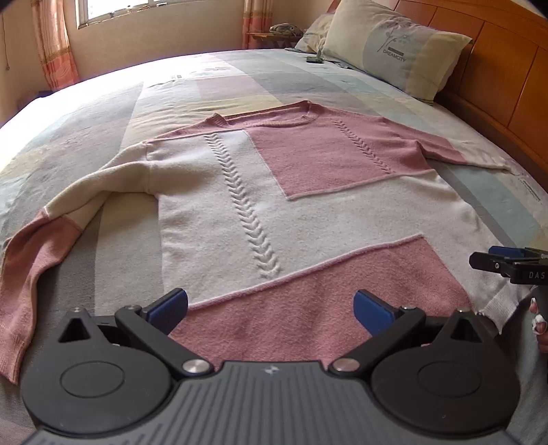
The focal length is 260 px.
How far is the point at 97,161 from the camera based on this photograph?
1.162ft

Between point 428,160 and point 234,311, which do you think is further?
point 428,160

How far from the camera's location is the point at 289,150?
385 mm

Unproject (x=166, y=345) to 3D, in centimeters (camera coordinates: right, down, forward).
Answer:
(-3.2, 3.5, 6.9)

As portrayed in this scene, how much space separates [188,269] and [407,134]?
505mm

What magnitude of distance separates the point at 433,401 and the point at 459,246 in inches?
12.14

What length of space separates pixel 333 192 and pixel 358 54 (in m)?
0.931

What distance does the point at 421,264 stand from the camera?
0.808 feet

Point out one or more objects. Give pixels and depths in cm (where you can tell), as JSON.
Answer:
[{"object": "pillow", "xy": [394, 45], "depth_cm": 68.9}, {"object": "headboard", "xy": [496, 68]}, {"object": "bed", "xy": [103, 112], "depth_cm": 51.2}]

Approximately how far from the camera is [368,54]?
2.627 feet

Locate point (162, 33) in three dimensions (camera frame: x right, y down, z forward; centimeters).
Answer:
(-97.2, -177.8, 161.9)

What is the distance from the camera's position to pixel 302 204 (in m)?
0.297

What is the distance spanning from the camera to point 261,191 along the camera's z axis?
314mm

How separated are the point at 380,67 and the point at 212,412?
1.112 meters

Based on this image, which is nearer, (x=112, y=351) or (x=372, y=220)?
(x=112, y=351)

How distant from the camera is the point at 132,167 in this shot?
0.282 metres

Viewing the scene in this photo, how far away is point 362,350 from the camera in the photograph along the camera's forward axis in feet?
0.217

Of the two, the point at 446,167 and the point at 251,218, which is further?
the point at 446,167
